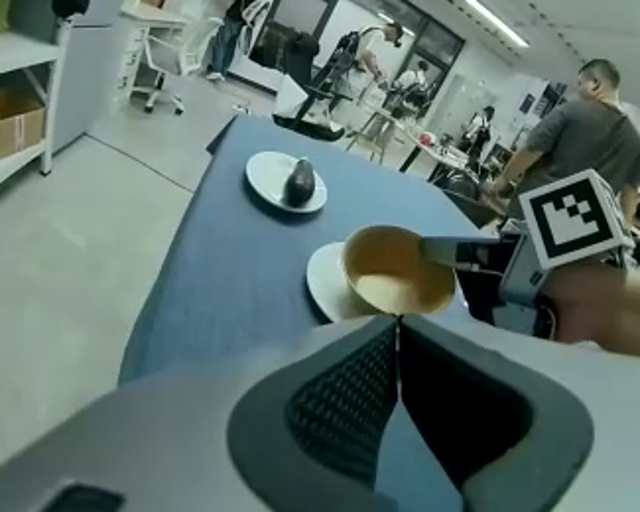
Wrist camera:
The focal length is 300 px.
I'd like to know which is nearer the camera: the point at x=538, y=85 or the bowl at x=394, y=270.
the bowl at x=394, y=270
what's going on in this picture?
a gripper with a black and white marker cube is holding the edge of a yellowish bowl by a white plate on a blue-covered table, with a dark egg-shaped object on another plate and people working in the room behind.
What distance is there between the point at x=178, y=353 and the bowl at x=394, y=270? A rough figure will do.
0.2 metres
Identify the one closer to the camera: the point at x=538, y=93 or the point at x=505, y=12.
the point at x=505, y=12
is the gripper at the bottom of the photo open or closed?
closed, its tips are touching
